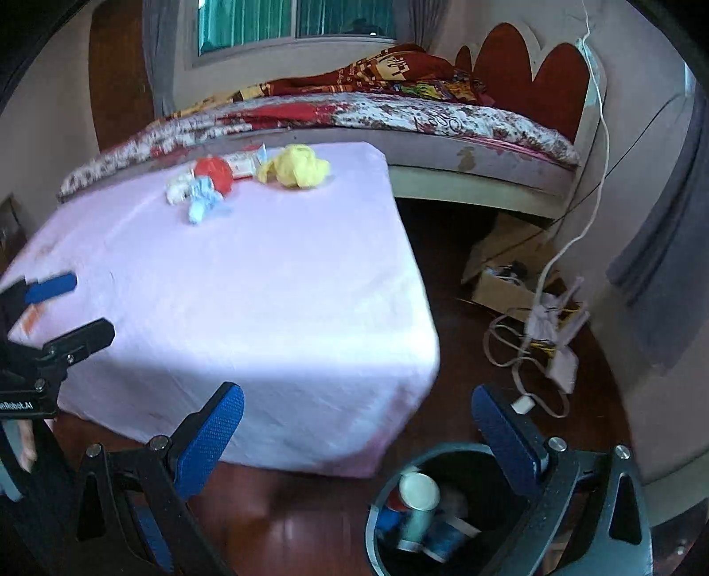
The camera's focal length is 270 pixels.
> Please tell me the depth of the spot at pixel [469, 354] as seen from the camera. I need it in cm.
70.0 centimetres, roughly.
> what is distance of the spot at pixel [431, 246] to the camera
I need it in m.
1.019 metres.
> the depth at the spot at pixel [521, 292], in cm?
71.8 centimetres from the camera.
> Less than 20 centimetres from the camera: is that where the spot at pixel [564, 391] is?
no
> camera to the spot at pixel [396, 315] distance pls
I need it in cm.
Depth: 20.3 centimetres.
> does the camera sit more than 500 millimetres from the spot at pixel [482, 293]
yes
